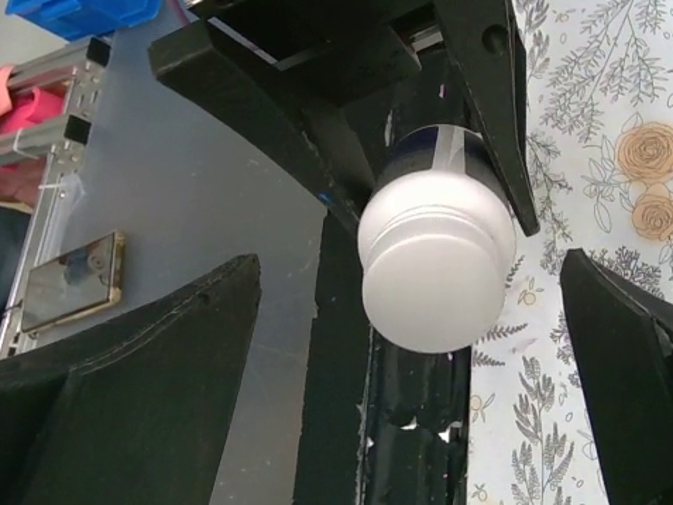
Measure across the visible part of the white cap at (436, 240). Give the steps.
True size ≈ 5.3 cm
Opposite edges: (436, 169), (436, 351)
Size in pixels = 351 - 169 = 182 px
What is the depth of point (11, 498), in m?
0.062
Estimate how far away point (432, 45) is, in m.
0.224
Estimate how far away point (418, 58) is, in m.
0.222
